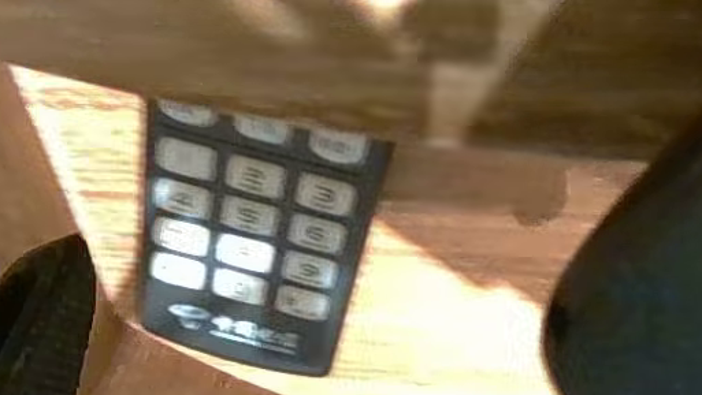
Query: I'd like the distance from the camera to the spot at pixel (14, 366). Report lengths in centimeters. Digits only.
Result: 8.6
Query: I'd like the distance from the camera to the spot at pixel (366, 185). Report lengths in centimeters. Digits only.
Result: 17.3
Query: I'd like the distance from the camera to the spot at pixel (400, 267). Report lengths in centimeters. Digits only.
Result: 21.4
Query: I'd like the distance from the camera to the spot at pixel (231, 336). Report lengths in centimeters. Digits only.
Result: 20.9
Query: I'd like the distance from the camera to the spot at pixel (463, 369). Report lengths in centimeters. Digits only.
Result: 23.6
Query: I'd like the distance from the camera to the spot at pixel (52, 319). Report lengths in centimeters. Digits only.
Result: 9.5
Query: what depth is the spot at pixel (277, 347) at
Report lengths in centimeters. Digits only.
Result: 20.8
